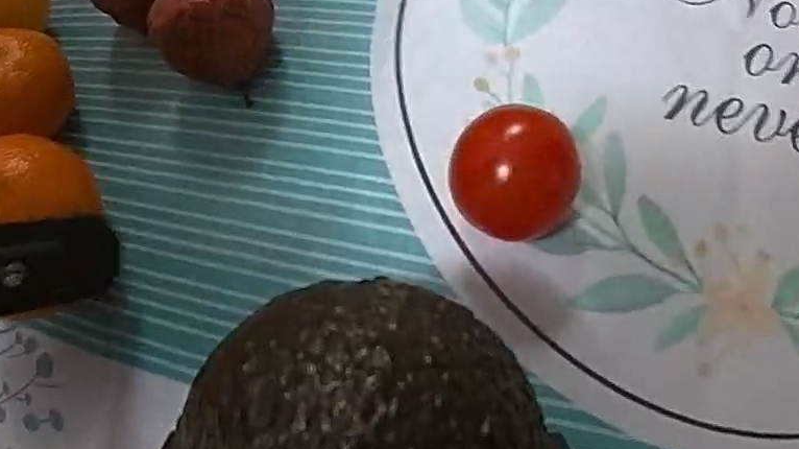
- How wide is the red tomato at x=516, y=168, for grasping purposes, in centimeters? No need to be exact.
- Around 3 cm.
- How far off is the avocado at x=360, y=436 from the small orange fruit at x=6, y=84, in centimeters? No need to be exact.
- Around 13 cm.
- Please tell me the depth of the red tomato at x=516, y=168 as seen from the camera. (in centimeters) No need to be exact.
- Around 12 cm.
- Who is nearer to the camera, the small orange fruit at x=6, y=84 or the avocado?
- The avocado.
